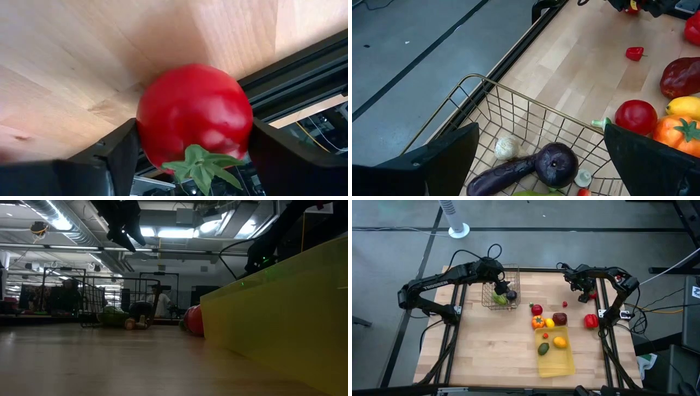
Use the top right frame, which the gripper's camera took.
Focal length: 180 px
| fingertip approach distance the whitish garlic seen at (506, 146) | 167 millimetres |
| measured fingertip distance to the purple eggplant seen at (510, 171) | 215 millimetres |
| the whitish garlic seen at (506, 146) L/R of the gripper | Left |
